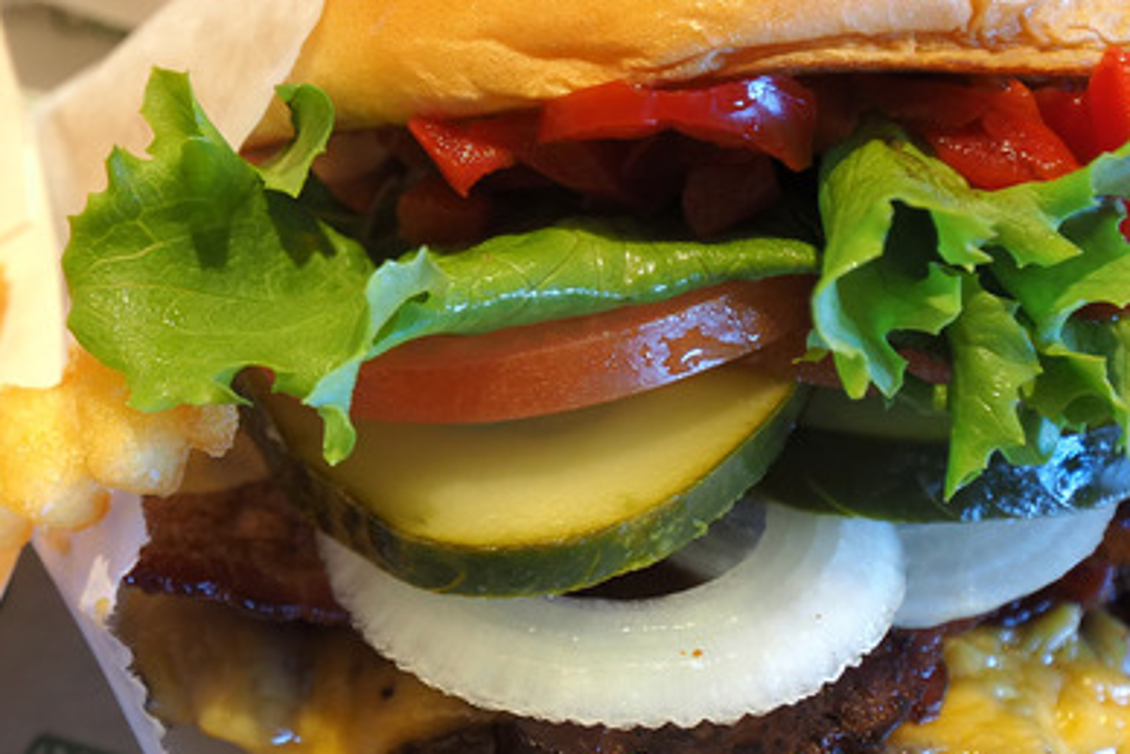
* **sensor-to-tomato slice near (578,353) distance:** 195 mm
